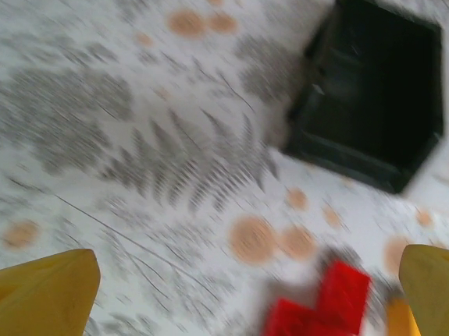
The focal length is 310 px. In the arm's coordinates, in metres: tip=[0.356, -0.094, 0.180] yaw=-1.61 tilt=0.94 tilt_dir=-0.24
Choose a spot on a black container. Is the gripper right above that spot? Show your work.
Black container: at (373, 110)
Where the gripper would land: (196, 284)
Offset right in the image ≈ 0.188 m
Offset up in the image ≈ 0.179 m
Image right, in the arm's axes = (cos(yaw), sin(yaw)) = (cos(-1.61), sin(-1.61)) = (-0.039, -0.999)
Image up, in the arm's axes = (-sin(yaw), cos(yaw)) = (0.999, -0.039)
Move = offset right * image right + offset up * image up = 0.188 * (-0.039, -0.999) + 0.179 * (0.999, -0.039) = (0.171, -0.195) m
Target = tip + move = (0.356, -0.094) + (0.171, -0.195) = (0.527, -0.289) m
Length of the move = sqrt(0.171^2 + (-0.195)^2) = 0.259 m
Lined up (within 0.02 m)? 0.259 >= 0.02, so no
